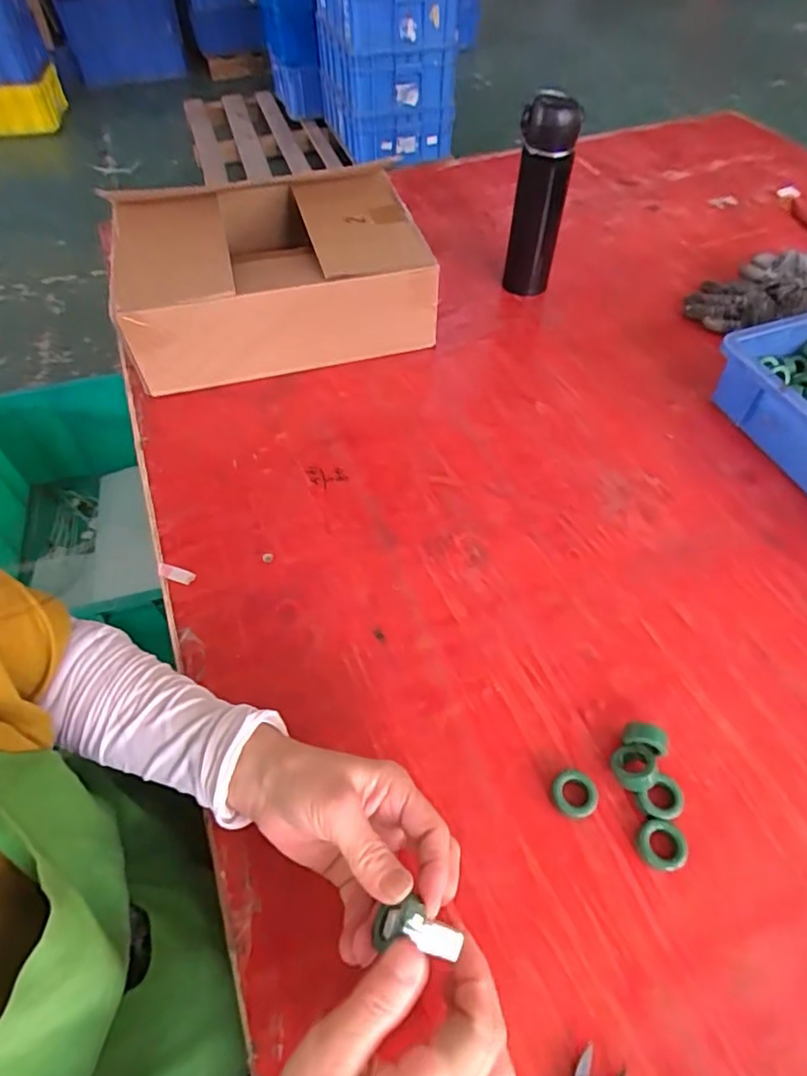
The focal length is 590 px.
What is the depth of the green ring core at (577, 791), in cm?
41.6
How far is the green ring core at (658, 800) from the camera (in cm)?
41.4
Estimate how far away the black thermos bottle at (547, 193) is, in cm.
71.1
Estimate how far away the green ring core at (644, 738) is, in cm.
43.0
